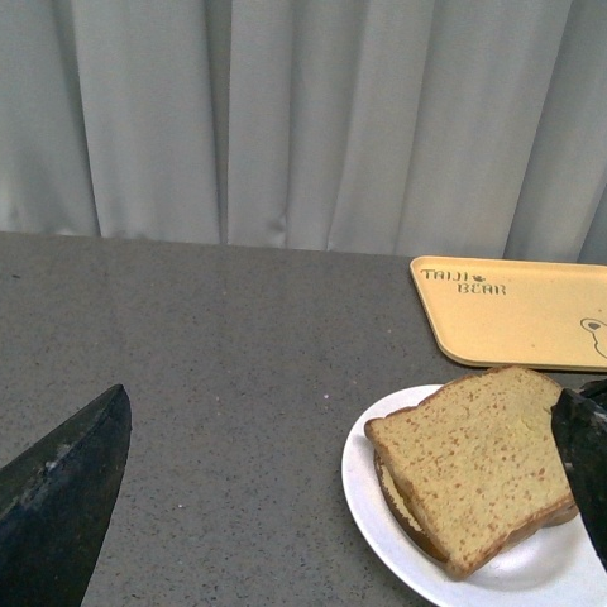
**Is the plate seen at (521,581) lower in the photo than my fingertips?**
yes

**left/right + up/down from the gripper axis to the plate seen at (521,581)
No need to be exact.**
right 139 millimeters; down 246 millimeters

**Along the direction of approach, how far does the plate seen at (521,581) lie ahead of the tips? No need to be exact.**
114 millimeters

